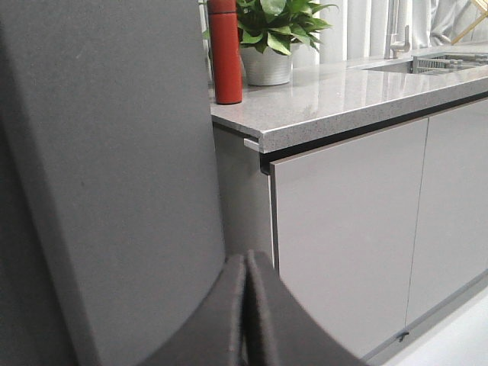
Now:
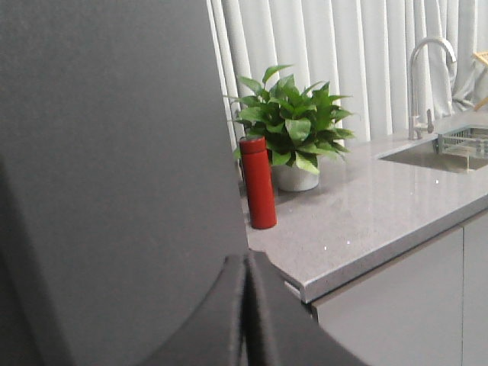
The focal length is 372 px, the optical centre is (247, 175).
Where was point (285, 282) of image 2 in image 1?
[245, 139]
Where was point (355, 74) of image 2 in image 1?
out of view
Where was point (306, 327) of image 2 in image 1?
on the gripper
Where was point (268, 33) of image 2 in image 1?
out of view
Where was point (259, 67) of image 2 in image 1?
out of view
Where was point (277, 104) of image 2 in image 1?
out of view
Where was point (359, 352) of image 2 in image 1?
[313, 213]
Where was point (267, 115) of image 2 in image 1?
out of view
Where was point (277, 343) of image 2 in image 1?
on the gripper
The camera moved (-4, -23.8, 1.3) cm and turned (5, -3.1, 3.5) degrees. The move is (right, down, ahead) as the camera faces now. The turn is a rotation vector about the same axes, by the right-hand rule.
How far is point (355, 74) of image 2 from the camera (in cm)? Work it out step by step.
Match in image 1: out of view, so can't triangulate
Depth by eye ≈ 154.6 cm
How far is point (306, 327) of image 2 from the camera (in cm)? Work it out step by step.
Match in image 1: it moves with the camera, so can't triangulate
Depth by eye ≈ 7.4 cm
